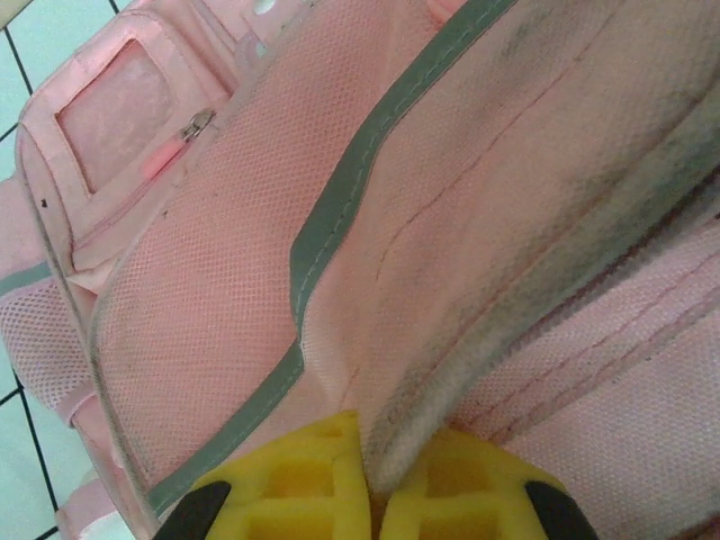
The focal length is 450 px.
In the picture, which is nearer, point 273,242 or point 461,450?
point 461,450

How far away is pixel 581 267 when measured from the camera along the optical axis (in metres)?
0.061

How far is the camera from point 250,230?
0.451ft

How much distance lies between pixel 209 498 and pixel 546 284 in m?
0.055

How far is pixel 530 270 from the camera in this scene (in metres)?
0.064

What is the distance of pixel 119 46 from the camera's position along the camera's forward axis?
0.815 ft

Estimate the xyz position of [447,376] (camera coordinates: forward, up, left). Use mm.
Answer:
(68, -16, -14)

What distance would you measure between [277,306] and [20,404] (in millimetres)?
294

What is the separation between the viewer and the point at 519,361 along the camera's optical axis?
76mm

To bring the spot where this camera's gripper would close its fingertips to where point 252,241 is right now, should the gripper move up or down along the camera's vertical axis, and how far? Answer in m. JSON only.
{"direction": "up", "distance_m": 0.044}

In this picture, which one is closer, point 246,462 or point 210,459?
point 246,462

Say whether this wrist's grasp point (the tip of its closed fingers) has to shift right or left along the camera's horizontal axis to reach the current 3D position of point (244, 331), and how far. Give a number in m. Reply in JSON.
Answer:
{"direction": "left", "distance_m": 0.036}

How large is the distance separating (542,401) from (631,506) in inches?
0.82

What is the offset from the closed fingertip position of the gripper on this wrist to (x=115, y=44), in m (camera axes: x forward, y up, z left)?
(0.155, 0.163, 0.139)

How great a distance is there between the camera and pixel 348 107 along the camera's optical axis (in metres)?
0.133

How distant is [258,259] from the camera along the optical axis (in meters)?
0.136

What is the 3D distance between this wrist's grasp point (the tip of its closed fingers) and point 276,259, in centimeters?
6.2

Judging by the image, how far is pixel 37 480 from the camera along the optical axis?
11.76 inches

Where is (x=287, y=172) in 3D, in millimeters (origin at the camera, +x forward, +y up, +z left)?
(136, 30, 21)

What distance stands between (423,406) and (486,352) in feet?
0.043

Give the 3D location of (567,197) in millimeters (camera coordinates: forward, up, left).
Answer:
(64, 11, -30)

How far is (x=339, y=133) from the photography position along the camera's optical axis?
0.435 ft

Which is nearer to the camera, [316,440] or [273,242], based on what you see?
[316,440]

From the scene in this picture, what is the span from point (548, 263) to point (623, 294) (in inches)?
0.72
